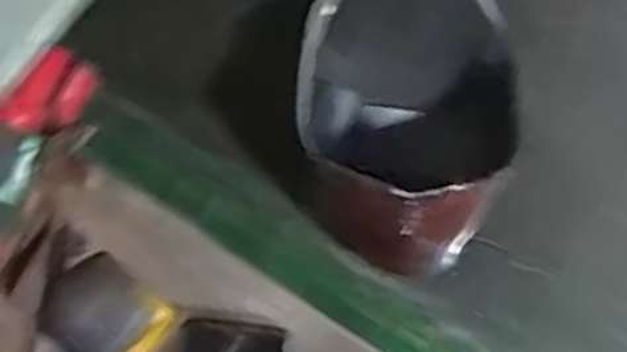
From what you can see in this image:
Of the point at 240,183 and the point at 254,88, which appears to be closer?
the point at 240,183

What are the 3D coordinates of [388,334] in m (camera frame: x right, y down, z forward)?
(0.061, 0.125, 0.635)

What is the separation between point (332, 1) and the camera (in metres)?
0.648

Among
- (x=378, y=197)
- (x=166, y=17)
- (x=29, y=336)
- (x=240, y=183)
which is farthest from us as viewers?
(x=166, y=17)

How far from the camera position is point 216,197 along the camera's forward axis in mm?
646

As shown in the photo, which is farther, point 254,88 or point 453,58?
point 254,88

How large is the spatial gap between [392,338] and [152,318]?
195mm

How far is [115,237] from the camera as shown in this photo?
0.599 meters

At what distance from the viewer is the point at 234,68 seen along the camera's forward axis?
817 millimetres

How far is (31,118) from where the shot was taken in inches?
23.94

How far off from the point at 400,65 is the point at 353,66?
4.4 cm

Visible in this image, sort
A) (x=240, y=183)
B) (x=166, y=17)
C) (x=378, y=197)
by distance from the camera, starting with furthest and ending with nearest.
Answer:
(x=166, y=17) → (x=240, y=183) → (x=378, y=197)

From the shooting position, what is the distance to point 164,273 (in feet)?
1.968

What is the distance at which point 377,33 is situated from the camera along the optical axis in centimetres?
63.6

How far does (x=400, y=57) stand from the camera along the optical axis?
0.647 meters

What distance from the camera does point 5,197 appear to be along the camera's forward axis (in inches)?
23.80

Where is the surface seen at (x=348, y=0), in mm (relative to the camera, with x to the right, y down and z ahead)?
(30, -146, 644)

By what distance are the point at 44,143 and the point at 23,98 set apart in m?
0.041

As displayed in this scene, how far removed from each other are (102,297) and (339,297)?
0.190 m

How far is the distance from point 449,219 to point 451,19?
0.670 feet

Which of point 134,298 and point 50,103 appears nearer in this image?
point 134,298

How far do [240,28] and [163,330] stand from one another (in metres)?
0.352

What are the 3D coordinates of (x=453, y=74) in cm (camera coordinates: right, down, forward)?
(12.1, -8.8, 66.6)
